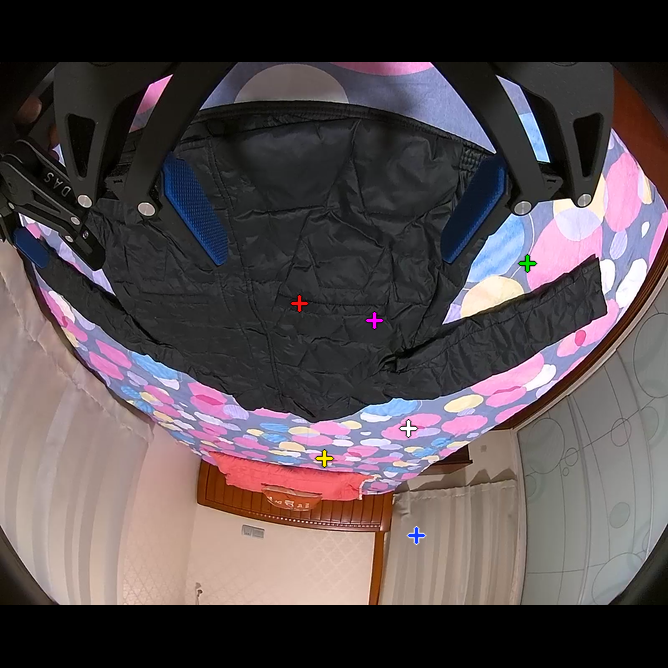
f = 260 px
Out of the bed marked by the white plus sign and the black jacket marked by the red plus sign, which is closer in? the black jacket
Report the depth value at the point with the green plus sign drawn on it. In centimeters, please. 24.6 cm
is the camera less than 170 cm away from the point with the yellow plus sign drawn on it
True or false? true
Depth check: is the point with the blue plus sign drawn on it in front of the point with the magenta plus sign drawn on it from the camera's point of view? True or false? false
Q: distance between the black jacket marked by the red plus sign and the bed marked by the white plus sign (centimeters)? 55.2 cm
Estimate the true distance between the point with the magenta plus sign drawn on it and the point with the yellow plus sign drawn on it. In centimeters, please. 90.3 cm
